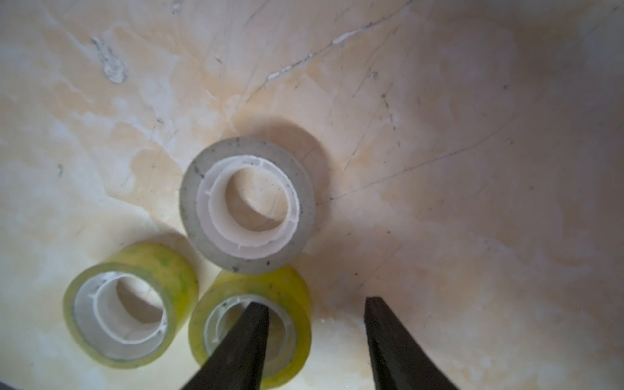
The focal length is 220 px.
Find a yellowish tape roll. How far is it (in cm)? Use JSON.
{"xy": [128, 301], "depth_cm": 10.2}
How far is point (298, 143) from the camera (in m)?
0.09
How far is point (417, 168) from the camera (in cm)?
9.4
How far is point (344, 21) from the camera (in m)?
0.09
